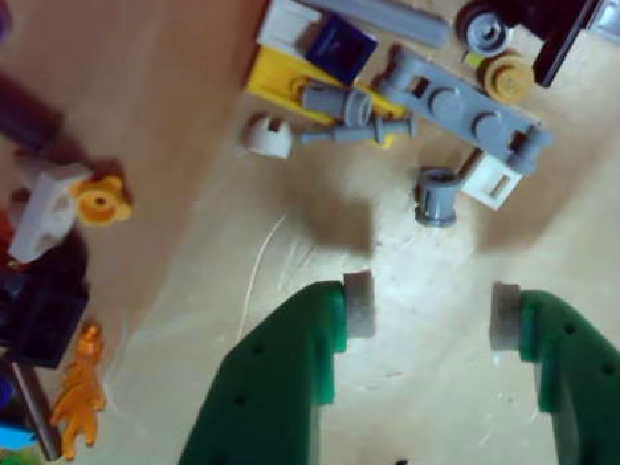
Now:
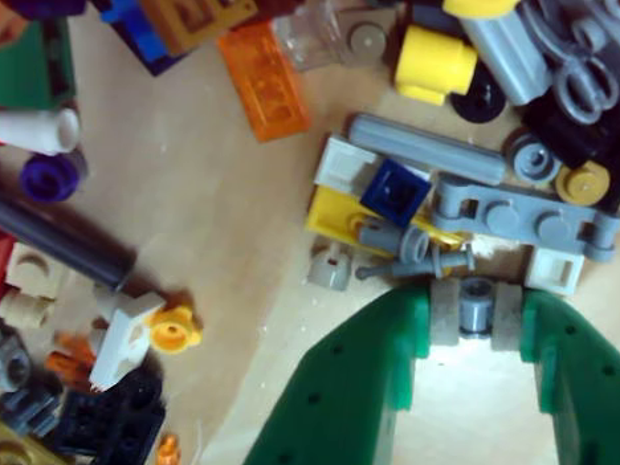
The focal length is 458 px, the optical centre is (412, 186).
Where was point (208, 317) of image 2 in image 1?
[139, 190]
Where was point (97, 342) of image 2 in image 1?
[16, 215]
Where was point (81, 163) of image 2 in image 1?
[5, 15]
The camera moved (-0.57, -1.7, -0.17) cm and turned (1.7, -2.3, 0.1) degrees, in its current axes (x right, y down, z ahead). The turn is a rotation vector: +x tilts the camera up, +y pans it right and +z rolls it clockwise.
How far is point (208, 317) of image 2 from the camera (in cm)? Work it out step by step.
In image 1: (139, 190)
Lens distortion: small
With the camera's turn undone = (139, 190) rotated by (-1.7, 2.3, -0.1) degrees = (163, 204)
Disparity in y = 204 − 317 = -113 px
Pixels from centre = 204 − 186 = 18 px
Depth = (focal length × move down − pixels from centre × move ahead) / disparity = (458 × (-1.7) − 18 × (-0.17)) / (-113) = (-778.6 − (-3.06)) / (-113) = -775.54 / (-113) = 6.9 cm
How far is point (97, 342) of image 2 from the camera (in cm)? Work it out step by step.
In image 1: (16, 215)
Lens distortion: small
With the camera's turn undone = (16, 215) rotated by (-1.7, 2.3, -0.1) degrees = (46, 228)
Disparity in y = 228 − 342 = -114 px
Pixels from centre = 228 − 186 = 42 px
Depth = (focal length × move down − pixels from centre × move ahead) / disparity = (458 × (-1.7) − 42 × (-0.17)) / (-114) = (-778.6 − (-7.14)) / (-114) = -771.46 / (-114) = 6.8 cm
